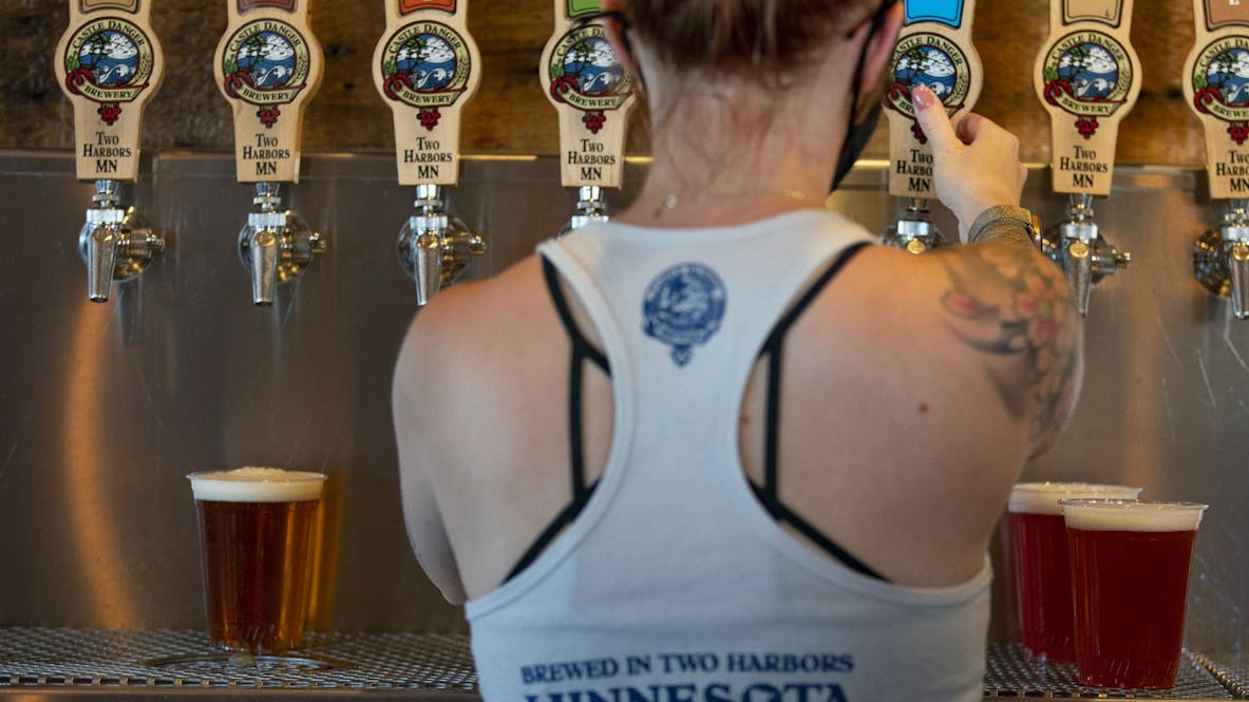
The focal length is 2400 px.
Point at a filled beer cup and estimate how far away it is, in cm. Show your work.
Location: (256, 555)
Endpoints: (254, 653), (258, 468)
Span in the image = √((258 - 254)² + (653 - 468)²) = 185 px
Actual span ≈ 13.1 cm
Depth = focal length × actual span / span in the image = 2400 × 13.1 / 185 = 169.9 cm
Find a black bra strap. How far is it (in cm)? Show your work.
Location: (772, 418)
Endpoints: (798, 533), (847, 247)
Span in the image = √((847 - 798)² + (533 - 247)²) = 290 px
Actual span ≈ 14.5 cm
Depth = focal length × actual span / span in the image = 2400 × 14.5 / 290 = 120.0 cm
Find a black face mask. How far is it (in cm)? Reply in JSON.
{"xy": [875, 112], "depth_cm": 134.3}
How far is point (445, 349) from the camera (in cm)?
124.8
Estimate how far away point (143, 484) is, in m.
1.841
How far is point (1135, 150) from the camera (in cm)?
194.7
